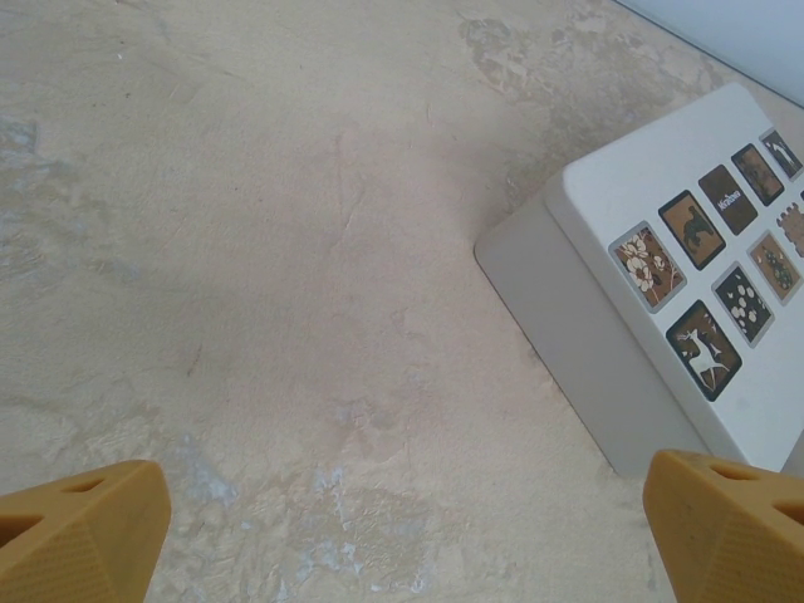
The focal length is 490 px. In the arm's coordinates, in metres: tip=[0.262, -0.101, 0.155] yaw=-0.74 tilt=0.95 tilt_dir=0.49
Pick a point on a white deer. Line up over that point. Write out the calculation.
White deer: pixel (705, 363)
Going straight down, the gripper lands at: (259, 497)
Gap right in the picture ≈ 0.187 m
Gap up in the picture ≈ 0.061 m
Picture right, in the arm's axes = (cos(yaw), sin(yaw)) = (cos(-0.74), sin(-0.74)) = (0.738, -0.674)
Picture up, in the arm's axes = (-sin(yaw), cos(yaw)) = (0.674, 0.738)
Move = gap right × picture right + gap up × picture up = 0.187 × (0.738, -0.674) + 0.061 × (0.674, 0.738) = (0.179, -0.081) m
Goal = tip + move = (0.262, -0.101) + (0.179, -0.081) = (0.441, -0.182) m
Length of the move = √(0.179² + (-0.081)²) = 0.196 m
Lined up to begin with (within 0.02 m)? 0.196 ≥ 0.02, so no
